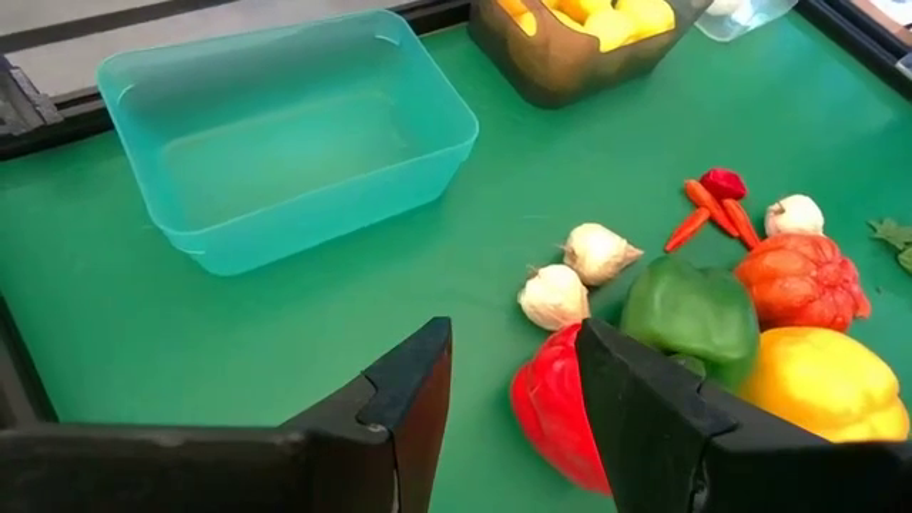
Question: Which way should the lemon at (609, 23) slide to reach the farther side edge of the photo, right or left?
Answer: Left

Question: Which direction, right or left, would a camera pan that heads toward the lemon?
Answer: Right

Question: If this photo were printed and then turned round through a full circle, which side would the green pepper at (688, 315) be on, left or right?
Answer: Right

